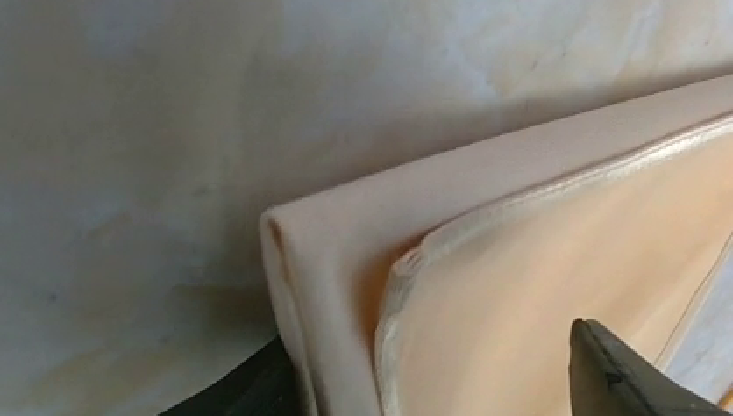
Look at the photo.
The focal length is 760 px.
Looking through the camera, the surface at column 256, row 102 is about 11.3 centimeters away.
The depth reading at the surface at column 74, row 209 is 10.4 centimeters.
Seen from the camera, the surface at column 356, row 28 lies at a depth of 11.8 centimeters.
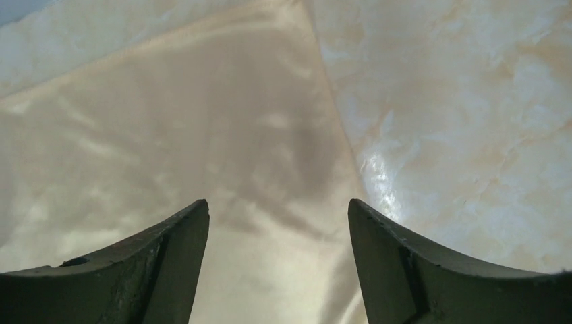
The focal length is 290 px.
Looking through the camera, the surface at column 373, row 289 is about 10.9 centimeters away.
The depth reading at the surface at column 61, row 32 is 21.5 centimeters.
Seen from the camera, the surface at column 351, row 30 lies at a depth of 20.0 centimeters.
